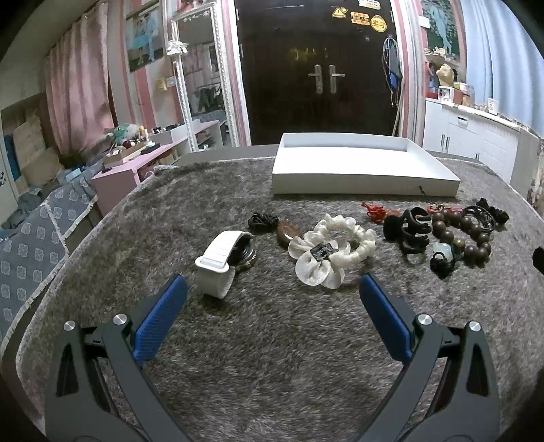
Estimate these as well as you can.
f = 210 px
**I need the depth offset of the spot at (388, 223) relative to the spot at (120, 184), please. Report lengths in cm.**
-81.5 centimetres.

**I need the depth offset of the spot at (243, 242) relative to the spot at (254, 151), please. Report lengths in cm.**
-30.2 centimetres.

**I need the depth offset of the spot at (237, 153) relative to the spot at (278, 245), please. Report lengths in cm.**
29.5 centimetres.

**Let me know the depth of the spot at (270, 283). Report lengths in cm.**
18.5 centimetres.

